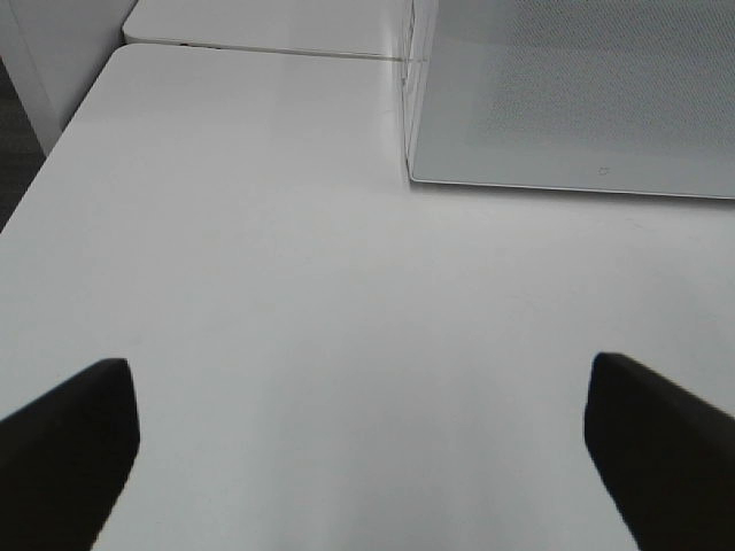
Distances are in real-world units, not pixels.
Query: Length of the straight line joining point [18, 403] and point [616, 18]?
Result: 468 mm
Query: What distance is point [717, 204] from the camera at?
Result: 516 mm
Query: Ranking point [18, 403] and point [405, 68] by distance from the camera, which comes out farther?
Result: point [405, 68]
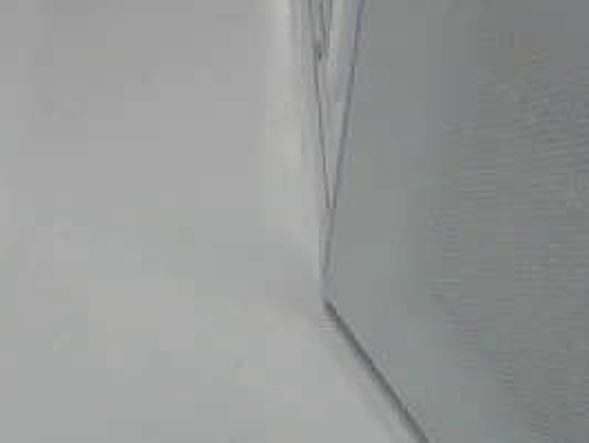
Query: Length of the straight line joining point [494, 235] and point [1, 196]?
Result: 246 mm
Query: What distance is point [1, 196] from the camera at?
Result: 476 mm
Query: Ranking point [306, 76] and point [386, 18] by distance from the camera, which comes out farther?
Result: point [306, 76]
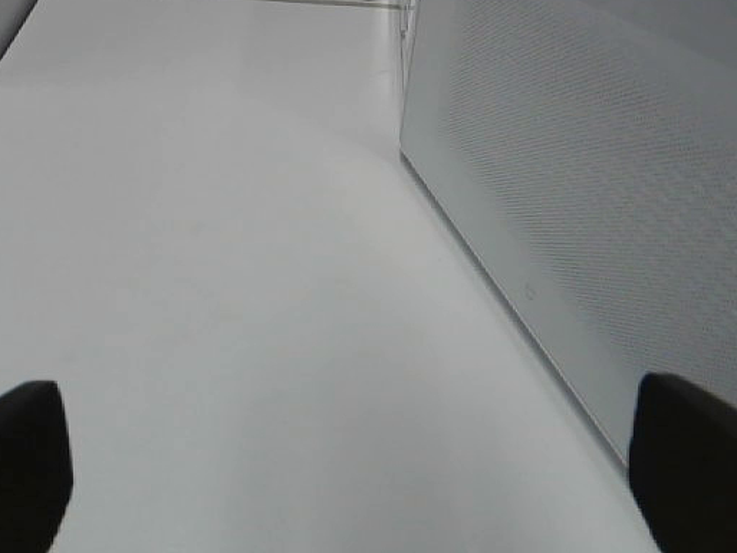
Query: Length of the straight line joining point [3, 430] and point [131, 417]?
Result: 298 mm
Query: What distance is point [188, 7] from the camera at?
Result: 643 mm
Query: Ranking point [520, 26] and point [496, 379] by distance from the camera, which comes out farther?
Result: point [496, 379]
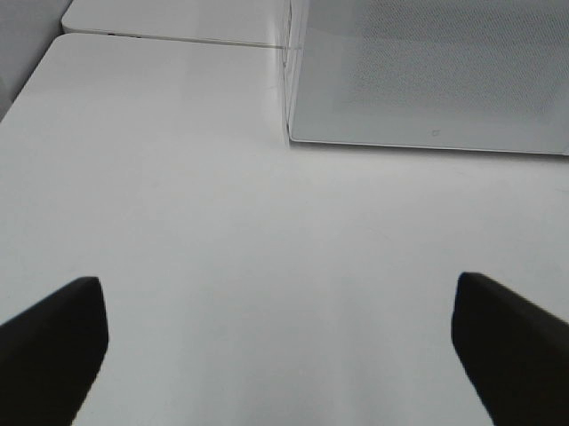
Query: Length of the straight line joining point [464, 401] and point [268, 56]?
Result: 515 mm
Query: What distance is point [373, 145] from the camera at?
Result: 515 mm
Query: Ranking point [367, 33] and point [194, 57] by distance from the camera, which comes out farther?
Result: point [194, 57]
